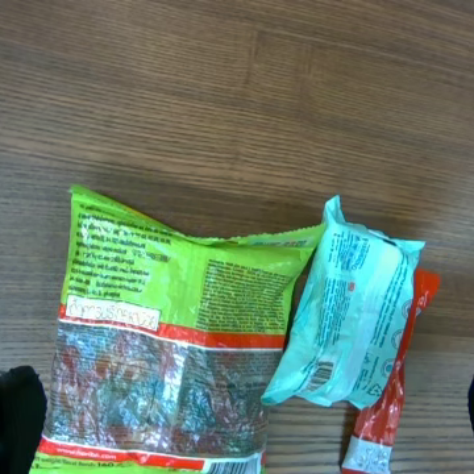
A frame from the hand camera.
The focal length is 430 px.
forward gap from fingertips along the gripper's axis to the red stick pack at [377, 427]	128mm
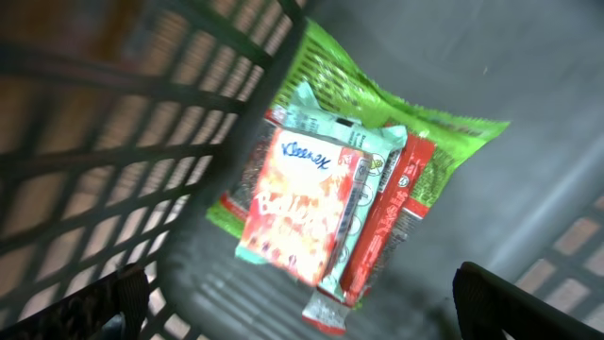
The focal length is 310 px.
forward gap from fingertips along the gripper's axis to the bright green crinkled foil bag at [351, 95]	131mm
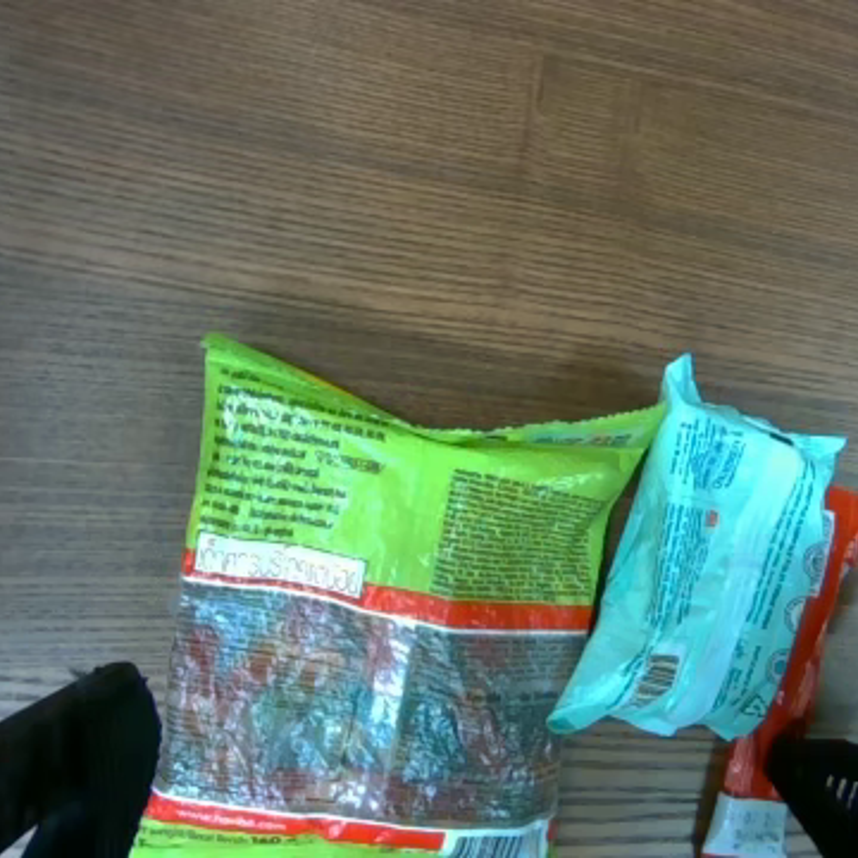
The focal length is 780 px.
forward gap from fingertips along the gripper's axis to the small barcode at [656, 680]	115mm
